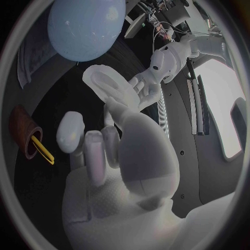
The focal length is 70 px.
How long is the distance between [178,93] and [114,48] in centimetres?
189.7

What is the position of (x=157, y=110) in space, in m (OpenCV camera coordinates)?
(1.003, -0.332, 1.877)

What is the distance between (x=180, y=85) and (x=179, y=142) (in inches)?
55.49

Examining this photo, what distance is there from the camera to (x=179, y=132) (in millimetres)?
1215

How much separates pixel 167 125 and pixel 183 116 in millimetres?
437

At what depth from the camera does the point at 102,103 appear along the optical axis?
0.710 metres

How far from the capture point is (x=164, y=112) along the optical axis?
5.659 feet

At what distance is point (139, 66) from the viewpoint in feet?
6.131

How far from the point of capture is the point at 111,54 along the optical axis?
1.076 meters

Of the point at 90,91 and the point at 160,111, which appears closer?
the point at 90,91

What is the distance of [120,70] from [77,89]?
854mm

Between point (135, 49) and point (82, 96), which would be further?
point (135, 49)

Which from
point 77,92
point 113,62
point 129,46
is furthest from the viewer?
point 129,46

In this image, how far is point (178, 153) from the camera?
109.1cm

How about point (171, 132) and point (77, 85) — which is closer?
point (77, 85)

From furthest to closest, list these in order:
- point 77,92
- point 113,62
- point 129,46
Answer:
1. point 129,46
2. point 113,62
3. point 77,92

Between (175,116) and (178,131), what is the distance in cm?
34.3

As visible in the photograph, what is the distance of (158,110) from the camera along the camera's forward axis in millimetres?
1884

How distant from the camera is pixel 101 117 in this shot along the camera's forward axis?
0.667 m

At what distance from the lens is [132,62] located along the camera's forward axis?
156.6cm

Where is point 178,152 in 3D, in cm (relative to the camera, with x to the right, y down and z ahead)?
(110.1, 43.6, 109.9)

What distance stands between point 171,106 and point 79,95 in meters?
2.018

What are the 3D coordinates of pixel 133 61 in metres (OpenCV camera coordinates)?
(0.297, -1.415, 1.646)
